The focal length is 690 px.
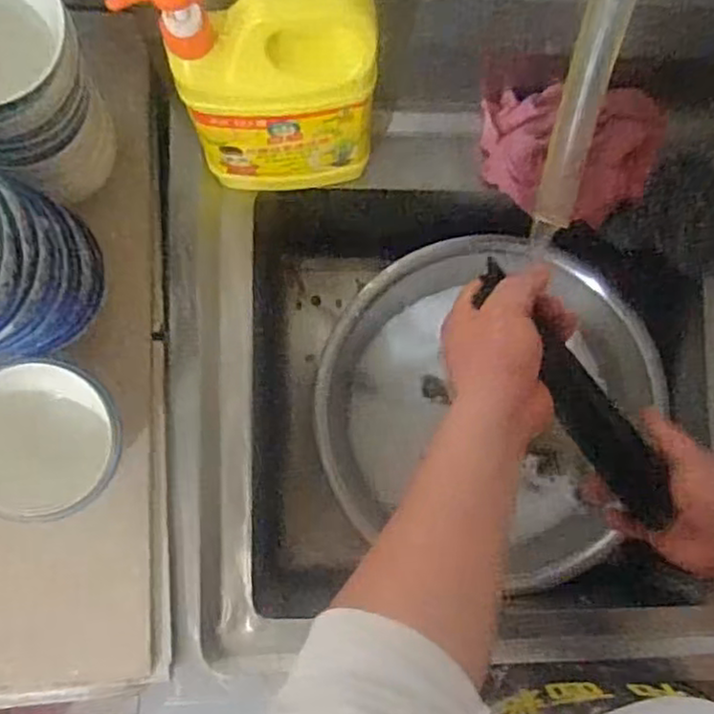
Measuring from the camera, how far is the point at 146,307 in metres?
0.645

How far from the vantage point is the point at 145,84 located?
669 mm

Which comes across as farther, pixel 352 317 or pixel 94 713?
pixel 94 713

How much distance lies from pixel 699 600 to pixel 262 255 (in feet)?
2.011

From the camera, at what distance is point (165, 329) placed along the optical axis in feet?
2.128

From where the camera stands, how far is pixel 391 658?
33.7cm

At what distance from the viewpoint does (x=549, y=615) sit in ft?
2.419

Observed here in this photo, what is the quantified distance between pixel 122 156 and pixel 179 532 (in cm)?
34.5

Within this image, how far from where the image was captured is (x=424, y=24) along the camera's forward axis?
664 millimetres

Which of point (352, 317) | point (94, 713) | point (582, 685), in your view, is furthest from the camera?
point (94, 713)

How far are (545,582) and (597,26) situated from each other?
1.902 feet

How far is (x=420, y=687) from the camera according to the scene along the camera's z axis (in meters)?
0.335

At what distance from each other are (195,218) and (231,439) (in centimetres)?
21.1

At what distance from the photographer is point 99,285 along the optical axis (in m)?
0.570

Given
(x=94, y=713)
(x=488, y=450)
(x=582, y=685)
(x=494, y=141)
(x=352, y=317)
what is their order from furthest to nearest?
(x=94, y=713)
(x=352, y=317)
(x=494, y=141)
(x=582, y=685)
(x=488, y=450)

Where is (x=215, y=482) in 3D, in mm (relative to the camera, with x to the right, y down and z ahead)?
(-131, 118, 646)

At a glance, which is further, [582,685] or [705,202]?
[705,202]

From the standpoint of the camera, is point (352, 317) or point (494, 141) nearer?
point (494, 141)

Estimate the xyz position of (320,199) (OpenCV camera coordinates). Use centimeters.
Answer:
(-4.3, -18.6, 84.2)

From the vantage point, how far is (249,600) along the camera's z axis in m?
0.629

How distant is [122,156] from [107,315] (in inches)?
5.74

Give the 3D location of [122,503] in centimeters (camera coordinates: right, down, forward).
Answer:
(-20.6, 13.0, 61.5)

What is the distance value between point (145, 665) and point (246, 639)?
8.8 cm
